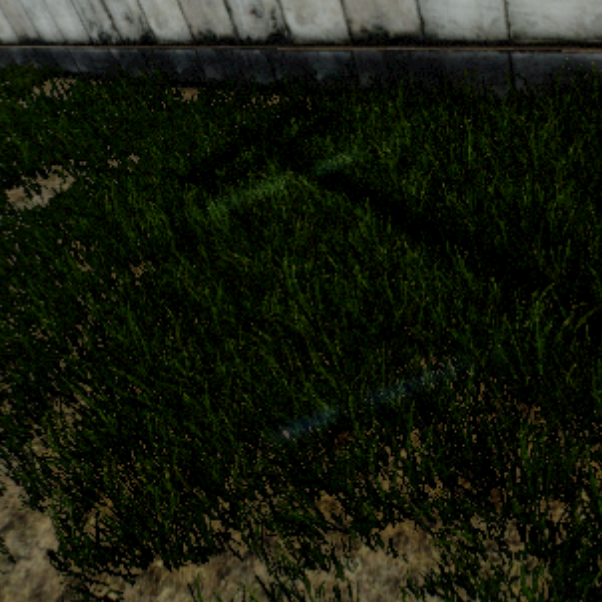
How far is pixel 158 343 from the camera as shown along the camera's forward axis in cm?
598

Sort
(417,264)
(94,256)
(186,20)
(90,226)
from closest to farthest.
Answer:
(417,264) < (94,256) < (90,226) < (186,20)

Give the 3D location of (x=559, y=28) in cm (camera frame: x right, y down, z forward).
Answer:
(280, -295, 667)

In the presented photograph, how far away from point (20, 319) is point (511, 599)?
549 centimetres

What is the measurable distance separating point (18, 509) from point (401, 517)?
10.3 ft

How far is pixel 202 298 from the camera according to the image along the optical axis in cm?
617

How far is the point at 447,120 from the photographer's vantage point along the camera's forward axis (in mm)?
7683

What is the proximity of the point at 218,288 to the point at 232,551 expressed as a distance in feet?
7.65

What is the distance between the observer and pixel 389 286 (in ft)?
17.2

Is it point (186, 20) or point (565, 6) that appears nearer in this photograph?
point (565, 6)

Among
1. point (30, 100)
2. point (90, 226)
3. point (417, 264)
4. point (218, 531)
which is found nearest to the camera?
point (218, 531)

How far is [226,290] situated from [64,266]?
2.76 m

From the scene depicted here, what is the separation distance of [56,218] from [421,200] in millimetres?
5801

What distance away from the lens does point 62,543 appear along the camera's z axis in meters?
4.73

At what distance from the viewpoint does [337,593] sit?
387 centimetres

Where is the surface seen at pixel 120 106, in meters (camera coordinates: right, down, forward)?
(-3.22, -3.52, 11.44)

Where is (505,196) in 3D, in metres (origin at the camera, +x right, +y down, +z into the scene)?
(1.90, -0.98, 5.82)

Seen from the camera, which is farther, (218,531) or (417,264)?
(417,264)

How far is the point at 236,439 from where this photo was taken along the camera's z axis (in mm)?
4953

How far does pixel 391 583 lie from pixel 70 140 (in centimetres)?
914

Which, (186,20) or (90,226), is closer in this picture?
(90,226)

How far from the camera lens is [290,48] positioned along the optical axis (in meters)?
9.62

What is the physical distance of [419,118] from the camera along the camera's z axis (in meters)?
7.44
